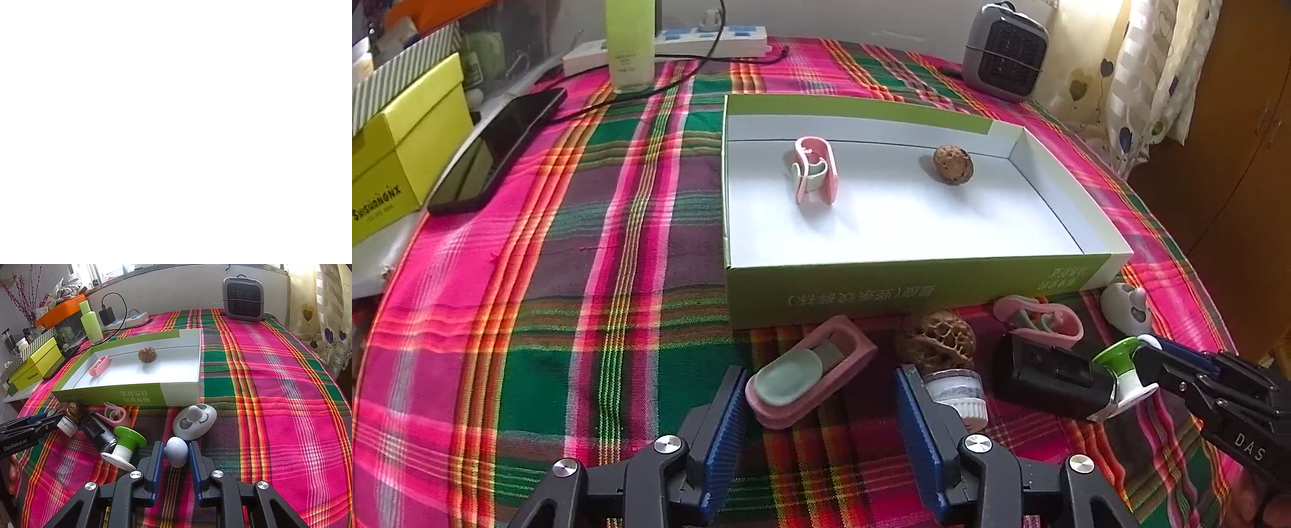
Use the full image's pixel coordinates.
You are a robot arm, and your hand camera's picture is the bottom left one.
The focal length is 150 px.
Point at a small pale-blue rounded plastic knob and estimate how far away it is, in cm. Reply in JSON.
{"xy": [176, 451], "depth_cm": 11.4}
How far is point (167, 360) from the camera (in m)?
0.24
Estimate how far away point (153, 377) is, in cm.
21.2
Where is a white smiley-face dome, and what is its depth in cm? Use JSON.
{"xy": [195, 421], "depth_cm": 12.8}
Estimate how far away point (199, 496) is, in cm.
6.6
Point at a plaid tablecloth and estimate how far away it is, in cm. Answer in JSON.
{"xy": [284, 390], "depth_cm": 15.5}
